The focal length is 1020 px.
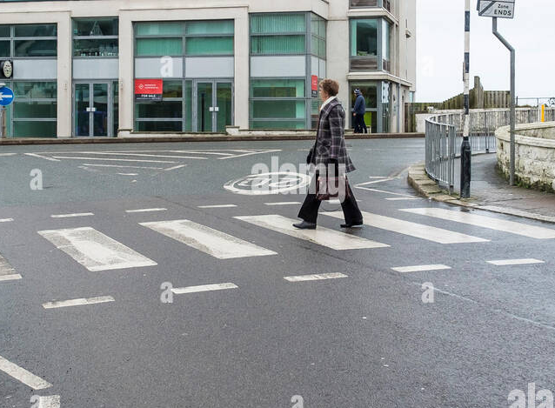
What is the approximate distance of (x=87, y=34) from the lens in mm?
50628

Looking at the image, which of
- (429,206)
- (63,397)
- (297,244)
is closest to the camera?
(63,397)

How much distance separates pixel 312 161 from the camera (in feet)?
42.5

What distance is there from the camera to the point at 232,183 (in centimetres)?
1867

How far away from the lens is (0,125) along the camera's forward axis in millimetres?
48375

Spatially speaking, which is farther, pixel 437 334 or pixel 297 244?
pixel 297 244

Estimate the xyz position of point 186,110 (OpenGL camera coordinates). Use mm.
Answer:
(-4292, 4398, -48553)

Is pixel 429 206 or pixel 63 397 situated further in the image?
pixel 429 206

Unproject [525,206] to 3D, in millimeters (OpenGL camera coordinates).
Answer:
(3649, -38, -14961)

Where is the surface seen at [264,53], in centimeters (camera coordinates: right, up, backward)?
(-59, 708, -4830)

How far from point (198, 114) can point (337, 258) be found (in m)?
38.5

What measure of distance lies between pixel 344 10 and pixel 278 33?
4531 millimetres

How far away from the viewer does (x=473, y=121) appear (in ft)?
117

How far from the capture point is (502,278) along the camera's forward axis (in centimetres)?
931

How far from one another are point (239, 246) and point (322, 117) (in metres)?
2.58

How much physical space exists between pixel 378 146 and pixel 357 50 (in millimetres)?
20347

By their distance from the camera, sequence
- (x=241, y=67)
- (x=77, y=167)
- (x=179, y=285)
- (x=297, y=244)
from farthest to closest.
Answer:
(x=241, y=67)
(x=77, y=167)
(x=297, y=244)
(x=179, y=285)

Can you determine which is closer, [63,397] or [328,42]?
[63,397]

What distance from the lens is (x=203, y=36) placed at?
48.8 m

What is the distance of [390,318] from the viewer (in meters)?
7.60

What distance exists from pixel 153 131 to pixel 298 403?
4396 centimetres

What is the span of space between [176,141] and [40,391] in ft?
108

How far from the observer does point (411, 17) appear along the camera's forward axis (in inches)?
2496
